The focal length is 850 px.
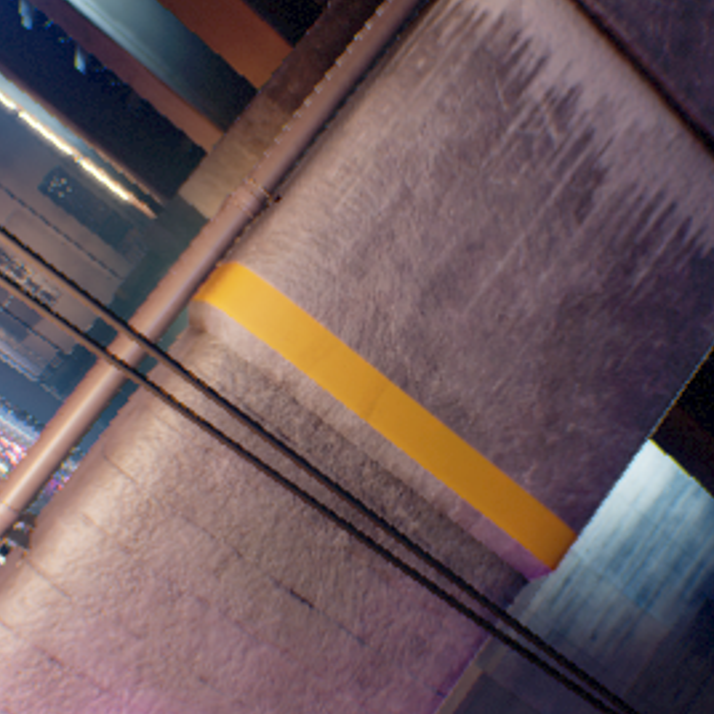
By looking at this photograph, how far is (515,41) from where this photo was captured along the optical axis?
5.81 meters

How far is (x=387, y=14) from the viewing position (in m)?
6.02

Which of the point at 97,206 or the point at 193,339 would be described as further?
the point at 97,206

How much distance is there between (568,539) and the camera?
631 centimetres

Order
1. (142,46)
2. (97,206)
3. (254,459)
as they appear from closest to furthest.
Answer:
(254,459) → (142,46) → (97,206)

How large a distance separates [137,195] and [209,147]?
1501cm

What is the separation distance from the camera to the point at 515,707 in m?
17.2

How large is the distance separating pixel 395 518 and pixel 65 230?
42.6 m

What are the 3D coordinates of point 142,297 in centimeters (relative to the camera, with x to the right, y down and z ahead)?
(-879, -240, 3485)

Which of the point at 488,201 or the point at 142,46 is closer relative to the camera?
the point at 488,201

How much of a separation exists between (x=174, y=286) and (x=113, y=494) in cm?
142

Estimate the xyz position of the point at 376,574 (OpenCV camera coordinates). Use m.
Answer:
(0.13, 1.51, 5.86)

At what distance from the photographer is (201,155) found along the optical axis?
82.7 ft

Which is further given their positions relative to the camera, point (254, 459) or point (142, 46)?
point (142, 46)

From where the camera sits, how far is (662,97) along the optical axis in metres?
6.17

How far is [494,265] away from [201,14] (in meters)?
6.47

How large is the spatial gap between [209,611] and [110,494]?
101 centimetres

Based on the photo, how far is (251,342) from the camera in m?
5.47

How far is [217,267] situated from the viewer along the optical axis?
5846mm

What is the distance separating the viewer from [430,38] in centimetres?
578

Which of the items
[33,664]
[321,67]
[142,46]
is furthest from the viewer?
[142,46]

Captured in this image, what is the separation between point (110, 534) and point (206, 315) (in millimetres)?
1522

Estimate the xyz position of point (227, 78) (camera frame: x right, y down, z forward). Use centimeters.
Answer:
(-222, -473, 1469)
